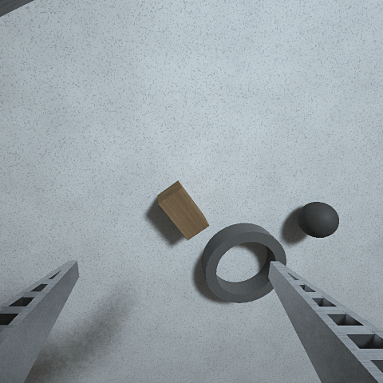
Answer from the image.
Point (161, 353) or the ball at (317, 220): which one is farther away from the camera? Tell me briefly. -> Looking at point (161, 353) and the ball at (317, 220), the one further back is point (161, 353).
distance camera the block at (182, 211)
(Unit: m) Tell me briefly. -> The distance from the camera to the block at (182, 211) is 0.243 m.
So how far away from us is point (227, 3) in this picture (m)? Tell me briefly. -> The z-distance from the camera to point (227, 3) is 0.221 m.
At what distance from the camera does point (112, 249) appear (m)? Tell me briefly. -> In this image, the depth of point (112, 249) is roughly 0.278 m.
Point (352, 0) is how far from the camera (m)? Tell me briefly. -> The distance from the camera to point (352, 0) is 0.240 m.
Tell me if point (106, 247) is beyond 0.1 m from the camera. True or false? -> true
